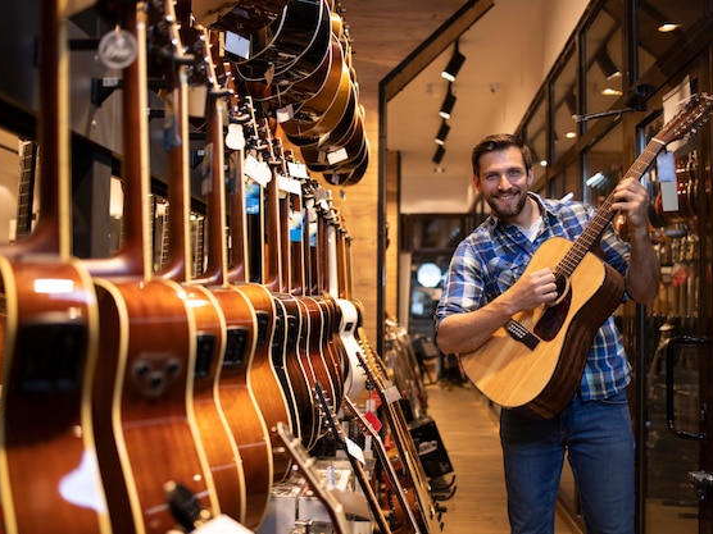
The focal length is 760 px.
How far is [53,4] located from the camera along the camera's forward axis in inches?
38.1

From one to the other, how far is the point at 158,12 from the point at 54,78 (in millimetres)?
304

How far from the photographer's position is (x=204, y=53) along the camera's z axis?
57.8 inches

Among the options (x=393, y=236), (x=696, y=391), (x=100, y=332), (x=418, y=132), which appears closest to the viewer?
(x=100, y=332)

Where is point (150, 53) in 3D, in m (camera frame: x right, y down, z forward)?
(-0.33, -0.34, 1.22)

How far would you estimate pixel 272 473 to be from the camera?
4.19 ft

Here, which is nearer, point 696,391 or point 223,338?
point 223,338

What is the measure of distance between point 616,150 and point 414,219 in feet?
35.6

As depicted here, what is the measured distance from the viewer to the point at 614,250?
231 centimetres

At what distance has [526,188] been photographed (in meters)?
2.35

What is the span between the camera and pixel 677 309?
292cm

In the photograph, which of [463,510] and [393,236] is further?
[393,236]

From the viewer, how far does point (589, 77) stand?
14.1ft

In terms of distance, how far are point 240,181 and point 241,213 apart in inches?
2.7

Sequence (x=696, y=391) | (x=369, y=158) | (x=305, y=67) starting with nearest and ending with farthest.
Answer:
(x=305, y=67) → (x=696, y=391) → (x=369, y=158)

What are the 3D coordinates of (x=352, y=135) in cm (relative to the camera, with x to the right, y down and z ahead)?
(-2, -51, 292)

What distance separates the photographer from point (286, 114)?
7.31 ft

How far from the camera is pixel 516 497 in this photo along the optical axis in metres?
2.26

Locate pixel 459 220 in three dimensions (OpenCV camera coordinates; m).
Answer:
(1.94, -0.87, 14.34)

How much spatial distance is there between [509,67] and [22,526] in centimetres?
749

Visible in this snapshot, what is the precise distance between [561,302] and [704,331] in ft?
2.30

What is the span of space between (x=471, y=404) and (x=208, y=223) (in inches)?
362

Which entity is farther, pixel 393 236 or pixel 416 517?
pixel 393 236
